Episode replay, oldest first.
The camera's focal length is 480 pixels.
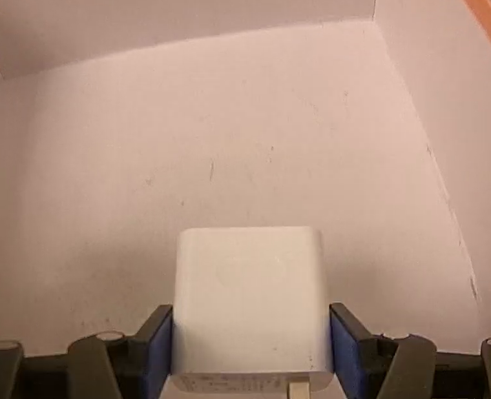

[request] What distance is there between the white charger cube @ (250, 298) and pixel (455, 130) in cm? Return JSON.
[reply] {"result_cm": 14.3}
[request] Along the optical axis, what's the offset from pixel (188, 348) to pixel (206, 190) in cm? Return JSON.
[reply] {"result_cm": 12.4}
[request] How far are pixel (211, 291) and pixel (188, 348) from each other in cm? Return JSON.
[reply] {"result_cm": 1.7}
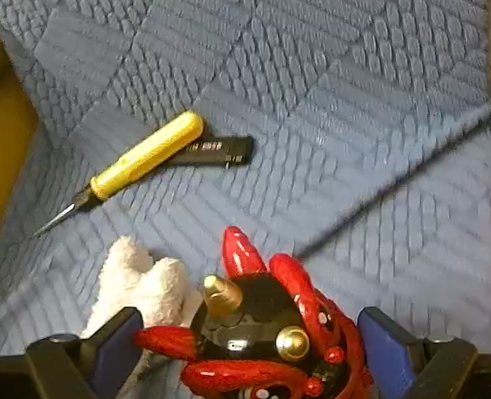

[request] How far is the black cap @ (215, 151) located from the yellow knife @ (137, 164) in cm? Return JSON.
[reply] {"result_cm": 5.4}
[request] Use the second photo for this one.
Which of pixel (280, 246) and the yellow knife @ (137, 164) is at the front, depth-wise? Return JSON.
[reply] {"result": "pixel (280, 246)"}
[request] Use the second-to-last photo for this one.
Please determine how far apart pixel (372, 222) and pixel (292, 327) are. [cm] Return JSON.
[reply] {"result_cm": 11.8}
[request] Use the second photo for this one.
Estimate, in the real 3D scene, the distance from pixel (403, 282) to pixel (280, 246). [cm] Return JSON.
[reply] {"result_cm": 7.1}
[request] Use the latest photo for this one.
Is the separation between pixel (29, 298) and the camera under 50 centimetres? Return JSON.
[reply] {"result": true}
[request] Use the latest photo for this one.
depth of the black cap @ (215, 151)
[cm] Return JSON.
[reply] {"result_cm": 31.0}
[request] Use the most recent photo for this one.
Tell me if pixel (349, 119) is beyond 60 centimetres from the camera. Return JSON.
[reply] {"result": false}
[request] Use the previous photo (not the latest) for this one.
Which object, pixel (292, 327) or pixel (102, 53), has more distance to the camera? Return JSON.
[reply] {"result": "pixel (102, 53)"}
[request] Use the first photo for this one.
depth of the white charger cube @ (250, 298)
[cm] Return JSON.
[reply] {"result_cm": 12.6}
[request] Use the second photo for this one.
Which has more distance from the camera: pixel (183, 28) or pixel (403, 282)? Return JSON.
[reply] {"result": "pixel (183, 28)"}
